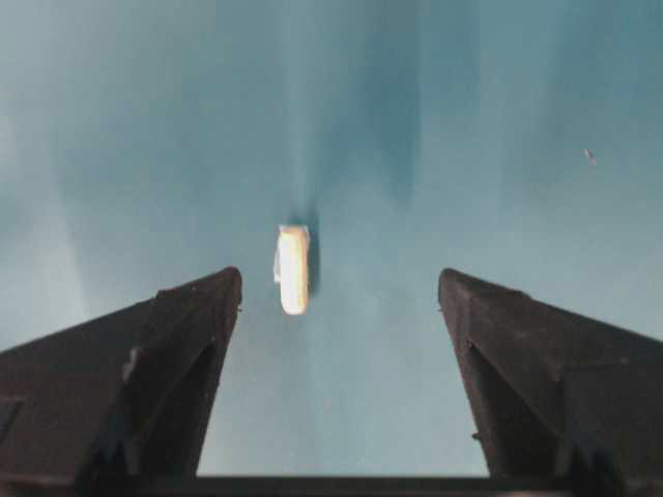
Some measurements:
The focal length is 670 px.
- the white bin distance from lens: Not in view.
- the spot at column 623, row 80 depth value: 0.169 m.
- viewer distance to the spot at column 292, row 407: 0.204 m.
- cream-white rod (x, y): column 294, row 269
